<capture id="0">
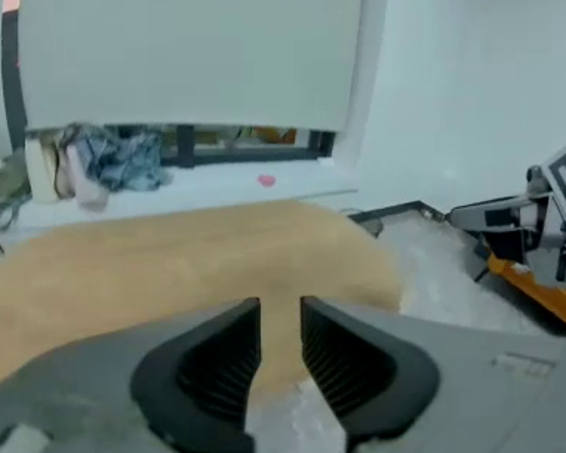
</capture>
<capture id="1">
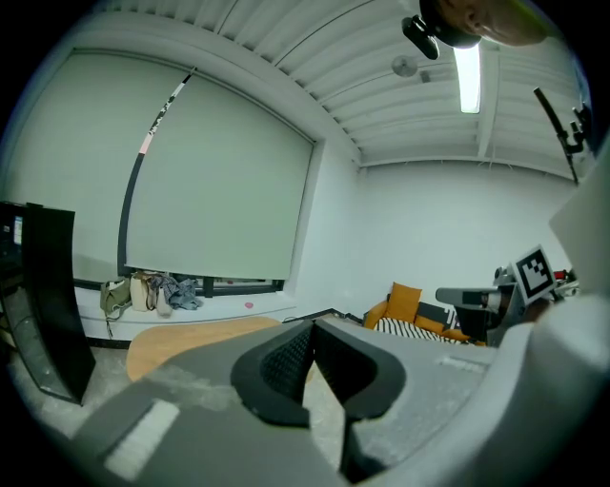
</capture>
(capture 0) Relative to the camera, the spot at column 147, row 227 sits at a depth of 21.2 in.
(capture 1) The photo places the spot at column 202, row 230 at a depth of 42.9 in.
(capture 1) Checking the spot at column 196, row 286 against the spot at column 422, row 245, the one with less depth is the spot at column 196, row 286.
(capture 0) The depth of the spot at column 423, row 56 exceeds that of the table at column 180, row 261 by 20.9 in.
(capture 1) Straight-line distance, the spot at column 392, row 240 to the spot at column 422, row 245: 16.6 in.
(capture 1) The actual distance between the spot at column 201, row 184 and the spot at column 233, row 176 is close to 11.6 in.
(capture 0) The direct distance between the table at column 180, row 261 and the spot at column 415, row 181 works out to 70.1 in.
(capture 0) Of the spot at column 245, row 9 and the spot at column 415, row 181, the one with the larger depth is the spot at column 415, row 181.
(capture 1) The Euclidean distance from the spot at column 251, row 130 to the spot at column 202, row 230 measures 43.2 in.
